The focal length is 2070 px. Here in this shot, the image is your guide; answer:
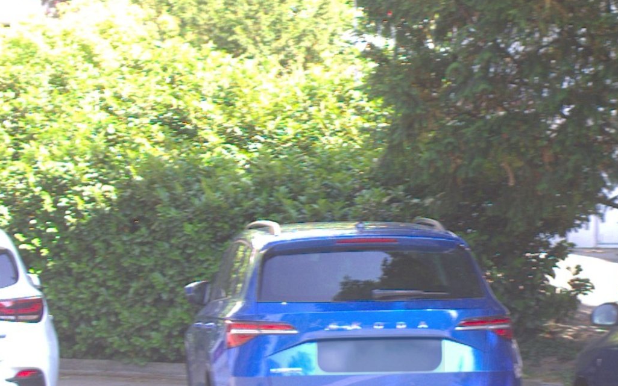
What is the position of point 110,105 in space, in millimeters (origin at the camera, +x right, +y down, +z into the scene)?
(-2319, -1020, 24221)

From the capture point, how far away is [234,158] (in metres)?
20.7

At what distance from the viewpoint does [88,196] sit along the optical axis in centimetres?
2084

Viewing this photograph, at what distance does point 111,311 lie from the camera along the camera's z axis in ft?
68.0

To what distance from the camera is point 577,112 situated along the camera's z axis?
55.1 ft

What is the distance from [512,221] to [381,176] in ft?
4.70

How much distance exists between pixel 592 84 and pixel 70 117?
8913 millimetres

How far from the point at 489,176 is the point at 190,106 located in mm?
5688

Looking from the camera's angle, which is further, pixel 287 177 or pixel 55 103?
pixel 55 103

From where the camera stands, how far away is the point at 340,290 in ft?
37.4

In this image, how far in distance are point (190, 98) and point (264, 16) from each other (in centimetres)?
1974

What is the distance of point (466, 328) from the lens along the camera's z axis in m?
11.4

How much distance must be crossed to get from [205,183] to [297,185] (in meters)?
1.16

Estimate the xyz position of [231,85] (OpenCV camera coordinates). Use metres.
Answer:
(-0.91, -1.25, 24.37)

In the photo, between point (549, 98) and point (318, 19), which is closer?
point (549, 98)

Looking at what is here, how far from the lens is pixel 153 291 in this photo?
20388mm

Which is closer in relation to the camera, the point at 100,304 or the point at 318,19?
the point at 100,304

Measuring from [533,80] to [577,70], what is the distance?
1.44 metres

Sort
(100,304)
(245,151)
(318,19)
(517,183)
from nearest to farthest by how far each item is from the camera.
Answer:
(517,183) < (100,304) < (245,151) < (318,19)

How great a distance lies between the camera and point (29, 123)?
76.0 ft

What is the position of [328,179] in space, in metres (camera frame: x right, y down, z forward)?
(0.19, -0.14, 20.17)

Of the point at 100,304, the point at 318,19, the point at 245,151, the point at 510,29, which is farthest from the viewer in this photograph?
the point at 318,19

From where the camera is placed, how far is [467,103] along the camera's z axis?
17495 mm
